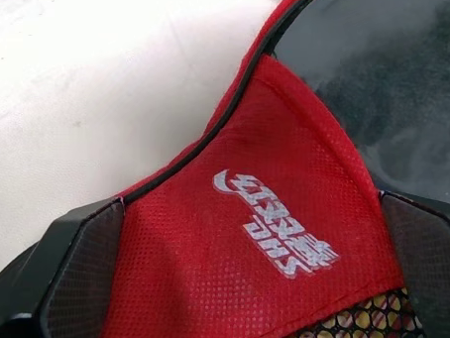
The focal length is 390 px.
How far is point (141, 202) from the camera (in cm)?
10.6
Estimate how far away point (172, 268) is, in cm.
9.1
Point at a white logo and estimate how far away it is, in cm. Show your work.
Location: (290, 249)
Endpoints: (216, 176), (316, 269)
Size in pixels = √((316 − 216)² + (269 − 176)²) = 137 px
Physical size ≈ 3.6 cm
Depth = focal length × physical size / size in pixels = 390 × 3.6 / 137 = 10.2 cm
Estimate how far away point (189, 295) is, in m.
0.085
